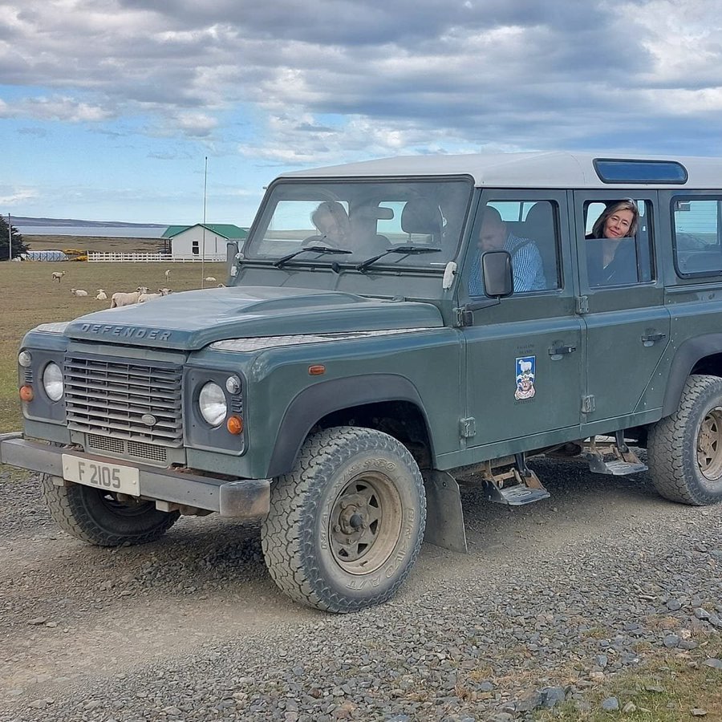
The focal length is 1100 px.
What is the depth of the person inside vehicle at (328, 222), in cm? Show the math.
Edge pixels: (331, 201), (331, 247)
True size: about 29.8 cm
Size in pixels = 247 - 201 = 46 px
Distance = focal length * true size / size in pixels = 1100 * 29.8 / 46 = 712.6 cm
